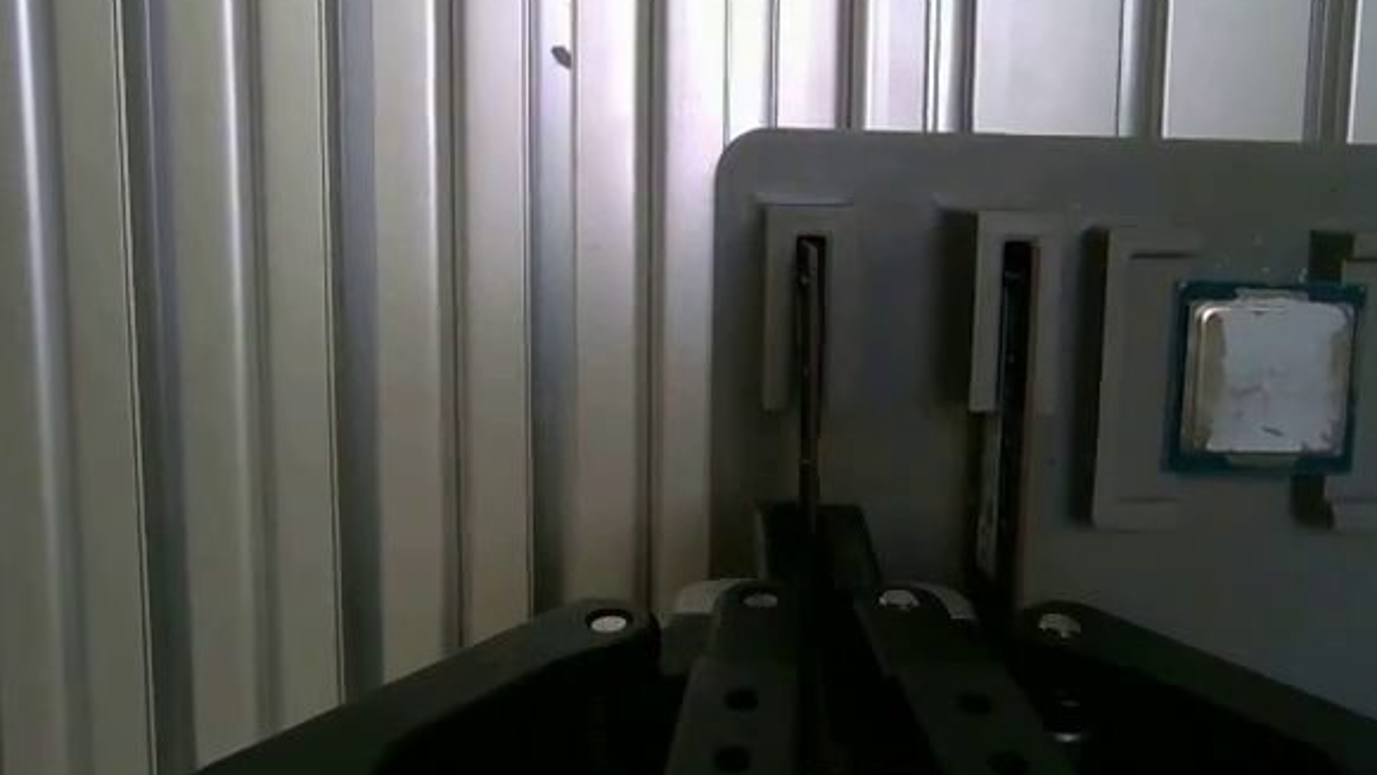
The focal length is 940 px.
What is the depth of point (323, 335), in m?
0.19
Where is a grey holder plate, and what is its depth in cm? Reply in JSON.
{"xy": [1347, 586], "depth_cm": 19.1}
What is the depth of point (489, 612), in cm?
19.4
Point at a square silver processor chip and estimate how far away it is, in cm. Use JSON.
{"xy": [1269, 351], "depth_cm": 17.4}
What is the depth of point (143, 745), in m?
0.20
